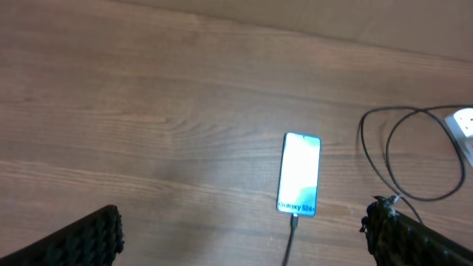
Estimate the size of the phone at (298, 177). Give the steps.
Actual span ≈ 15.8 cm
Edges: (295, 213), (304, 134)
Span in the image = √((304 − 295)² + (213 − 134)²) = 80 px
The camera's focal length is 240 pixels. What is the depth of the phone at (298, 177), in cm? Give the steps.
Depth = focal length × actual span ÷ span in the image = 240 × 15.8 ÷ 80 = 47.4 cm
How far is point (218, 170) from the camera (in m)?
0.470
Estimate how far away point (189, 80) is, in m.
0.509
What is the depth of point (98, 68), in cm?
49.5
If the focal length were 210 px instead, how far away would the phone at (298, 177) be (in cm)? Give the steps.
Depth = focal length × actual span ÷ span in the image = 210 × 15.8 ÷ 80 = 41.5 cm
